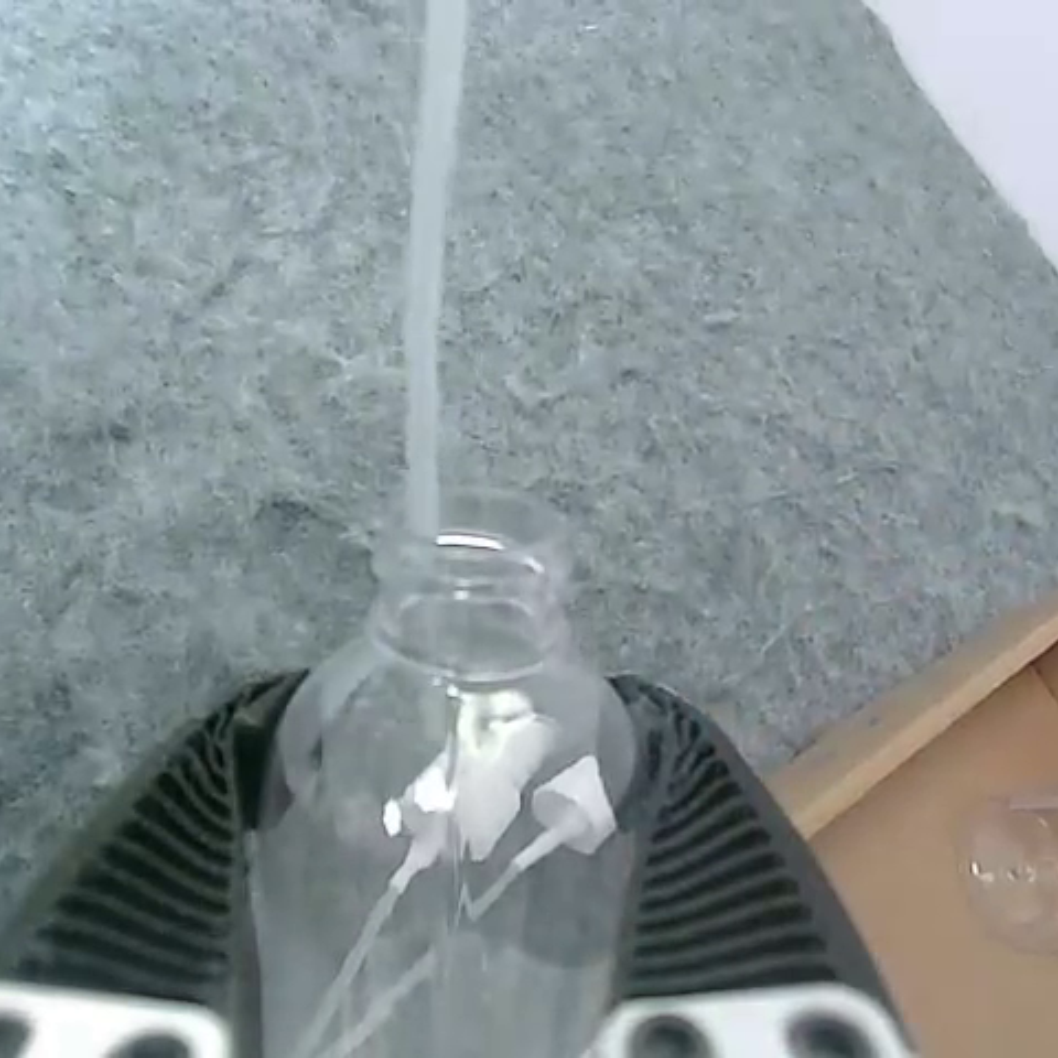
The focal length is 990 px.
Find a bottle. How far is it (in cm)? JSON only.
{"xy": [444, 865], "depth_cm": 12.0}
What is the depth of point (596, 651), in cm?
25.6
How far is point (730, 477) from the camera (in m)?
0.299
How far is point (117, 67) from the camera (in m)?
0.279
